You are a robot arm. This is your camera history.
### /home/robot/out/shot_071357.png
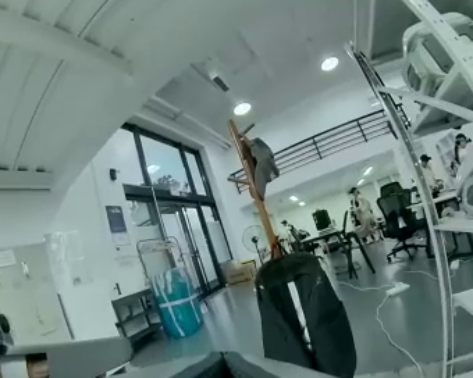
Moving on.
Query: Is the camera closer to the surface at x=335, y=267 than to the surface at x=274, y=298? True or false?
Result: False.
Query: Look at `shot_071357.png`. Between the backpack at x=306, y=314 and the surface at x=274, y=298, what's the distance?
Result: Around 0.12 m.
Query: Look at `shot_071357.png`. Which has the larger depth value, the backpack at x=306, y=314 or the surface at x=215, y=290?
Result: The surface at x=215, y=290.
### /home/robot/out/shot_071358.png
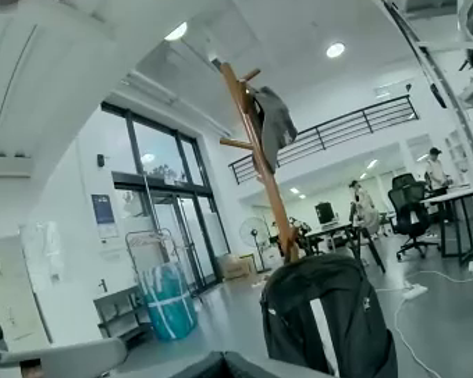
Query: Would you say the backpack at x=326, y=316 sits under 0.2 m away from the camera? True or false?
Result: False.
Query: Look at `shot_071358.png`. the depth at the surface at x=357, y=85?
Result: Around 5.62 m.
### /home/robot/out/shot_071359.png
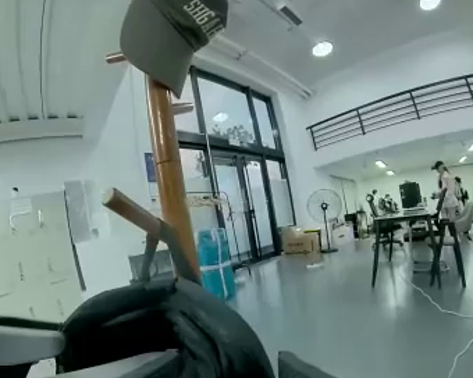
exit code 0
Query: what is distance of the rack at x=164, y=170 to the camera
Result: Around 0.24 m.
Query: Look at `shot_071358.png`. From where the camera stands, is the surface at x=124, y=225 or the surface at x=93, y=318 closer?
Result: The surface at x=93, y=318.
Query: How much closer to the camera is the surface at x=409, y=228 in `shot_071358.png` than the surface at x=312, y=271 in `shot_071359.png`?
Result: 0.69 m.
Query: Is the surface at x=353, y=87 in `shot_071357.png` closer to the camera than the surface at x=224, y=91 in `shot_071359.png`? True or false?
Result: False.
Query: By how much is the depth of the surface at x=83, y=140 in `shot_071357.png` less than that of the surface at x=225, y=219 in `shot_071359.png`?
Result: 1.94 m.
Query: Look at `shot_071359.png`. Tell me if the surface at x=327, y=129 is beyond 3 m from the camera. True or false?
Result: True.
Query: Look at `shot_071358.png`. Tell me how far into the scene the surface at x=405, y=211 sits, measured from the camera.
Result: Around 2.42 m.
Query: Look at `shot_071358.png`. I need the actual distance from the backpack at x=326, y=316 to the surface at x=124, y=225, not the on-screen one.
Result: Around 3.38 m.
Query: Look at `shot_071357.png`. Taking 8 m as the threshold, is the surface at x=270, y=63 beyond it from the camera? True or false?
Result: False.
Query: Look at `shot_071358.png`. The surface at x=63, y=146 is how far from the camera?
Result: Around 1.89 m.
